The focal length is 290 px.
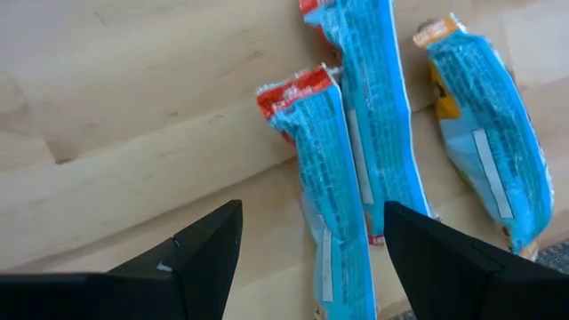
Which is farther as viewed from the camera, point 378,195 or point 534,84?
point 534,84

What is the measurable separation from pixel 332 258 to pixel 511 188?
3.58 inches

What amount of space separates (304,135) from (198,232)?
0.056m

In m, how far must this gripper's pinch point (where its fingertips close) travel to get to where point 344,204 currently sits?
0.018

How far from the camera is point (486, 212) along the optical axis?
16.0 centimetres

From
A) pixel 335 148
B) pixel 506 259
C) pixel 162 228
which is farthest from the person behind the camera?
pixel 162 228

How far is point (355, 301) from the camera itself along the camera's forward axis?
135 millimetres

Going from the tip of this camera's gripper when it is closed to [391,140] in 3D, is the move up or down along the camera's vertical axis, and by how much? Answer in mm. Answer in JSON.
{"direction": "up", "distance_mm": 29}

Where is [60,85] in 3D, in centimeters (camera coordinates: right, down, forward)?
(-10.0, -3.4, 12.6)

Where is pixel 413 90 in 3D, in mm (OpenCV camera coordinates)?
(65, -37, 147)

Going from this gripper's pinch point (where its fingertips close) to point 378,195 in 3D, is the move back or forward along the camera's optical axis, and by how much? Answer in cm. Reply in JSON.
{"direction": "forward", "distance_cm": 2.2}

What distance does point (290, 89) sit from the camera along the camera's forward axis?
0.117m

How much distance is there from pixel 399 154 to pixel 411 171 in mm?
10

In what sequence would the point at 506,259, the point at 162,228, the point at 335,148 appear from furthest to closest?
1. the point at 162,228
2. the point at 335,148
3. the point at 506,259

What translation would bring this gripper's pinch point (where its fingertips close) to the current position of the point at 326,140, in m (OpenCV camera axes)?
(0.006, -0.028, 0.007)

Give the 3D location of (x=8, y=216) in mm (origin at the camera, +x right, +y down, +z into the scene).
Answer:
(-126, 24, 129)

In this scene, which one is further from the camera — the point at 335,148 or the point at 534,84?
the point at 534,84

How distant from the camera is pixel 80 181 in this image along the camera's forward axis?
0.431 feet

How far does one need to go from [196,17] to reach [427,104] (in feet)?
0.395

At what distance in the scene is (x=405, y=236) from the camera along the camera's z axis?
88 millimetres

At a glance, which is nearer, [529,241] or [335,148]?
[335,148]

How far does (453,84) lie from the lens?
0.128 meters

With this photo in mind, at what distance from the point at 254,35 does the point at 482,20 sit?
0.118m

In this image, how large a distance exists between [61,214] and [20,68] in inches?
2.61

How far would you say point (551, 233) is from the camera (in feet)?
0.555

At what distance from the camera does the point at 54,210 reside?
13.1 centimetres

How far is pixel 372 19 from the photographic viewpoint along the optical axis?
0.116 m
